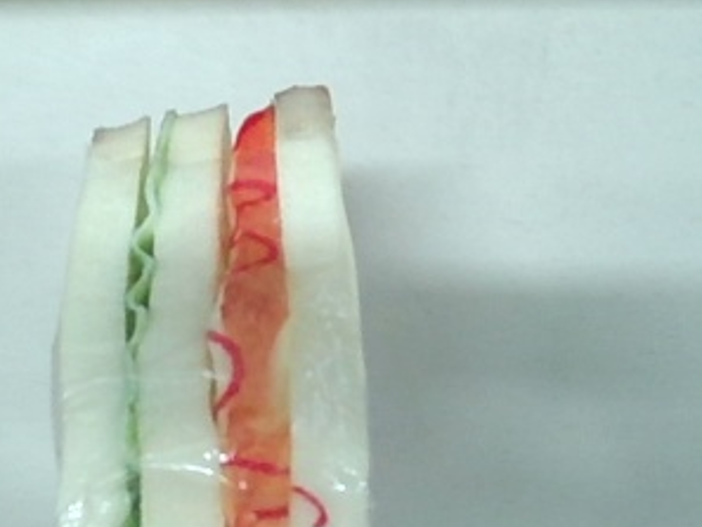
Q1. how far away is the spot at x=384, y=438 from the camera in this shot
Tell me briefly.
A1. Maybe 28.1 centimeters.

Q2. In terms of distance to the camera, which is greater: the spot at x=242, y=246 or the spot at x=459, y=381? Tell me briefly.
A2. The spot at x=459, y=381, by depth.

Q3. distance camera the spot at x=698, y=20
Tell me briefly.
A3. Depth: 26.4 centimeters.

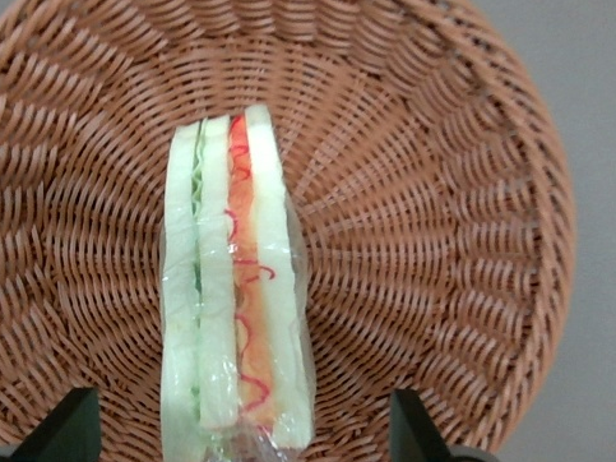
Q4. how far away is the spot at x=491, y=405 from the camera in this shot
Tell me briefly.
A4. Maybe 22.9 centimeters.

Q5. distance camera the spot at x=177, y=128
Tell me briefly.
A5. Depth: 22.3 centimeters.

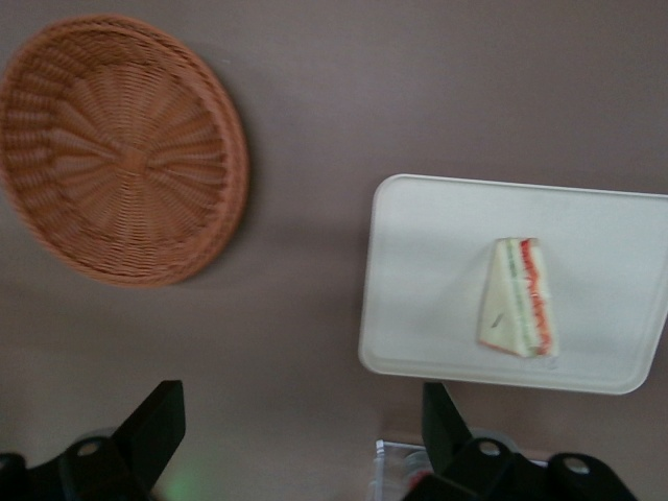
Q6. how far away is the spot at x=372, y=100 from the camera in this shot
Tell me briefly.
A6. Maybe 46.3 centimeters.

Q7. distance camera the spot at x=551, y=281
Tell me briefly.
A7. Depth: 50.6 centimeters.

